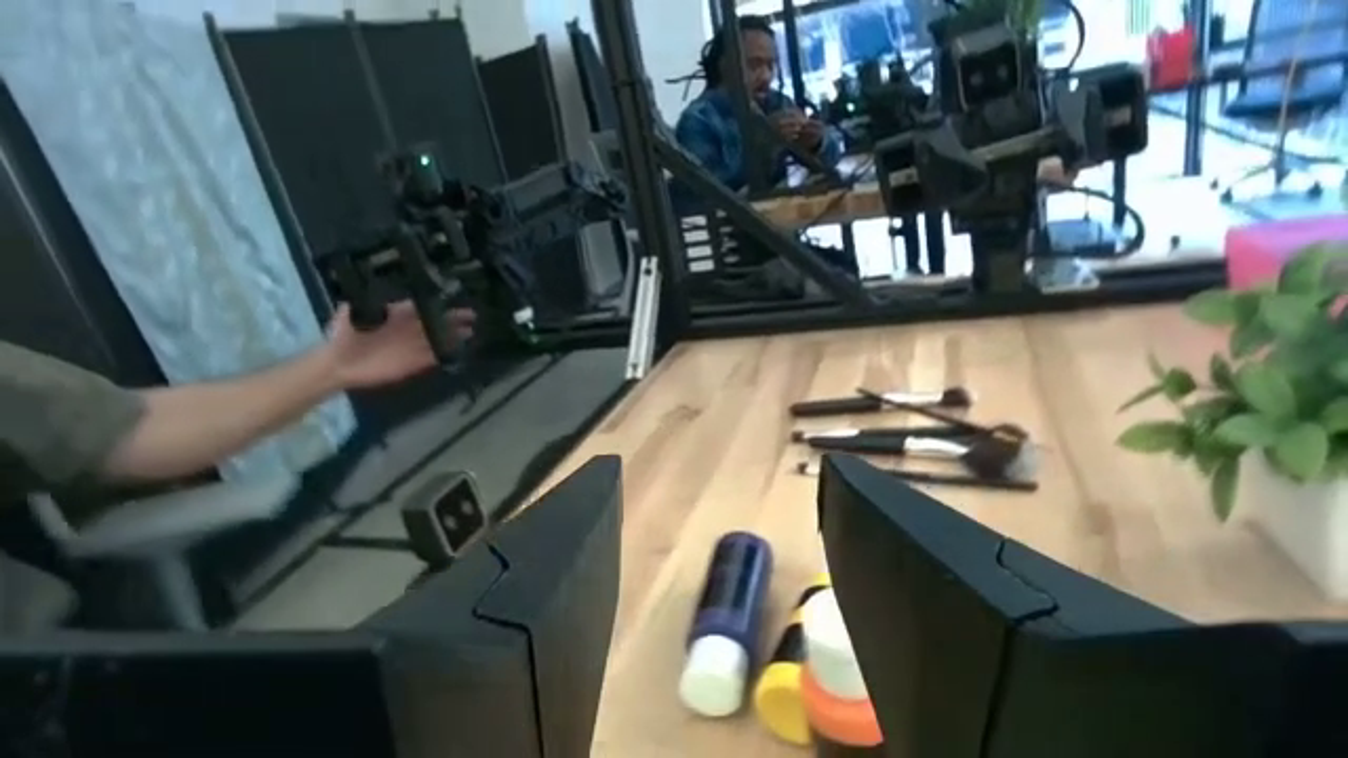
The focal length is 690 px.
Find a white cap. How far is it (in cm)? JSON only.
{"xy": [712, 676], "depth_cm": 29.2}
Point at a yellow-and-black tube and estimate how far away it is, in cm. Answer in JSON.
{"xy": [780, 708], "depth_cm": 27.7}
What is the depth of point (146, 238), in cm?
204.6
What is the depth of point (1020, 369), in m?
0.57
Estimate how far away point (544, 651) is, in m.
0.06
